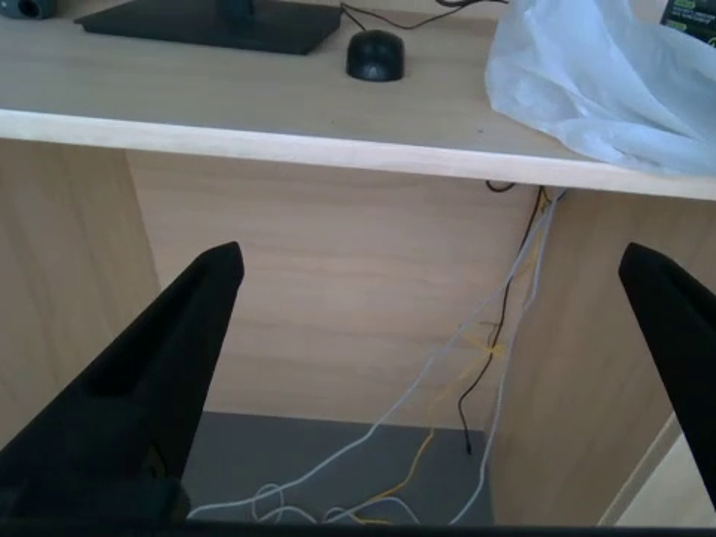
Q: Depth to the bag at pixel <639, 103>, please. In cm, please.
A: Roughly 27.9 centimetres.
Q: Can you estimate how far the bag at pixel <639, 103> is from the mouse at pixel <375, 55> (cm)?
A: Somewhere around 21.5 centimetres.
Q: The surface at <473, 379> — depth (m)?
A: Depth: 1.066 metres.
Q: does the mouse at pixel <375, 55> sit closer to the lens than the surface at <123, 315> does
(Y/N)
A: Y
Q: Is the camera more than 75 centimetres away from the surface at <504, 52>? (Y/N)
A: N
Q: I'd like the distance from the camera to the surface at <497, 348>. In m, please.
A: 0.998 metres.
